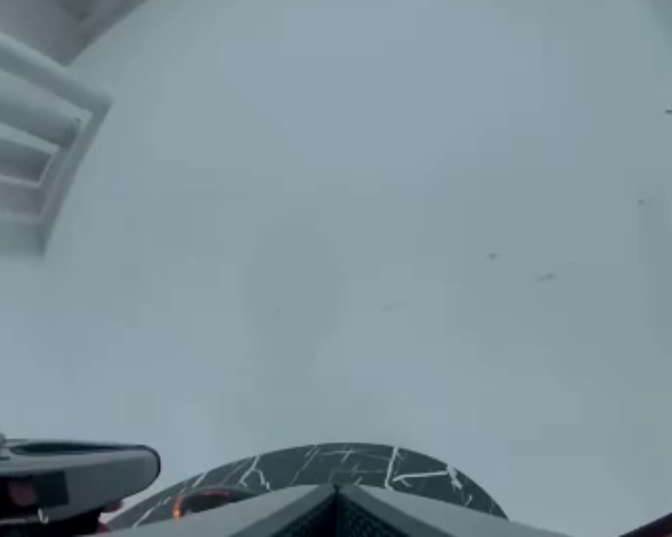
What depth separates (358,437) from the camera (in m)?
0.667

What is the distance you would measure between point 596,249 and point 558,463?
563 mm

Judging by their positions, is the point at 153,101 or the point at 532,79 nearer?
the point at 532,79

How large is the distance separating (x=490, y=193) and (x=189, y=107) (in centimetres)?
86.8

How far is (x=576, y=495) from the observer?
0.539 metres

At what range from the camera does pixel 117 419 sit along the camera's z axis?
2.599 feet

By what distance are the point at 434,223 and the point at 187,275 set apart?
0.650m

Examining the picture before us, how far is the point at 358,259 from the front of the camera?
28.10 inches

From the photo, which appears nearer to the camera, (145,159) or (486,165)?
(486,165)

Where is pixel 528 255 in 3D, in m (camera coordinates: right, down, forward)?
(0.448, -0.046, 0.641)

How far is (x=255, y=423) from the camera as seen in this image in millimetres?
716

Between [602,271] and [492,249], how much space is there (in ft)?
0.978

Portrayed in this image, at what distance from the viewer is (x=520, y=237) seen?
649mm

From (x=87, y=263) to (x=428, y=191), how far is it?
3.491 ft

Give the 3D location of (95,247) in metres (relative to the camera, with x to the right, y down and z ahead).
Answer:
(-0.787, -0.102, 0.863)

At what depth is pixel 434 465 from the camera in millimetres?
413

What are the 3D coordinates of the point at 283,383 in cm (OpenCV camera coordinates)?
(-13.4, 28.7, 71.4)

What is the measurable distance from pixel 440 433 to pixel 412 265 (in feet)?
1.370

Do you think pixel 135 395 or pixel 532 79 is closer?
pixel 532 79

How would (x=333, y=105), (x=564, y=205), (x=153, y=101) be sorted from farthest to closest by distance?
(x=153, y=101), (x=333, y=105), (x=564, y=205)

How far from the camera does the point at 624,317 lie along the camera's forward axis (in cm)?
57.5

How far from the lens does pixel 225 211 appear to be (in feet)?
2.582

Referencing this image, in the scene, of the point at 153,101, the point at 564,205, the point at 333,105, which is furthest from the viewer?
the point at 153,101
